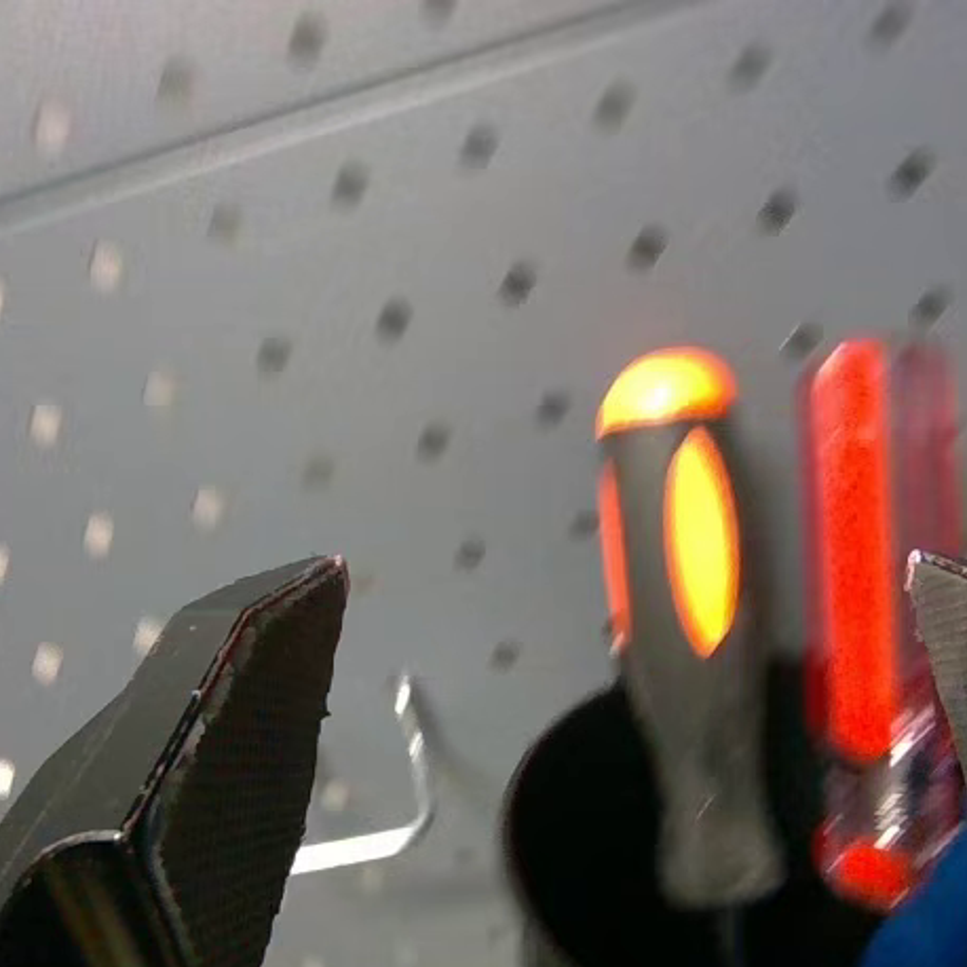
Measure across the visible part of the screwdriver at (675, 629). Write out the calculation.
True size ≈ 2.6 cm
Edge pixels: (612, 636), (755, 621)
Size in the image = sqrt((755 - 612)^2 + (636 - 621)^2) = 144 px
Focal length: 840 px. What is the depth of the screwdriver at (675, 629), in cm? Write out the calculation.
Distance = focal length * true size / size in the image = 840 * 2.6 / 144 = 15.2 cm
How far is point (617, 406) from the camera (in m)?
0.150
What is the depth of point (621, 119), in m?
0.165
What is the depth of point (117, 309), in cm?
17.7
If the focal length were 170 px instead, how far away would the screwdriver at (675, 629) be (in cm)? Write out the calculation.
Distance = focal length * true size / size in the image = 170 * 2.6 / 144 = 3.1 cm
